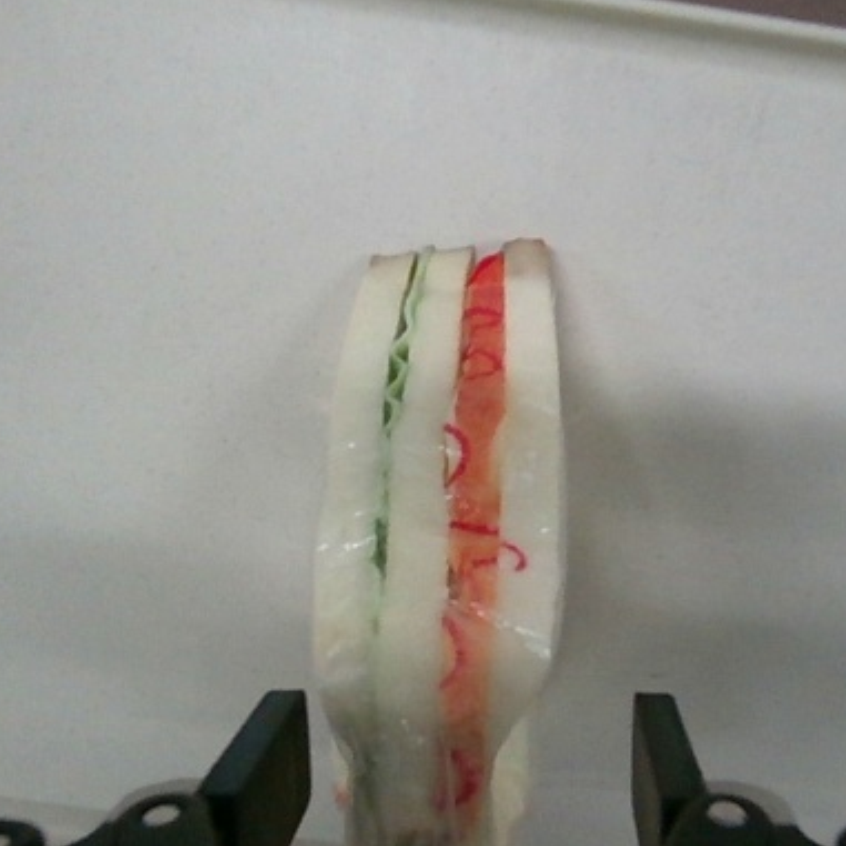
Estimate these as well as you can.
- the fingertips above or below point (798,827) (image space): above
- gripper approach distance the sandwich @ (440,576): 12 mm
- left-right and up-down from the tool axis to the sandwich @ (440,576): left: 7 mm, up: 26 mm
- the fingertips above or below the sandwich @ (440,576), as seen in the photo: below
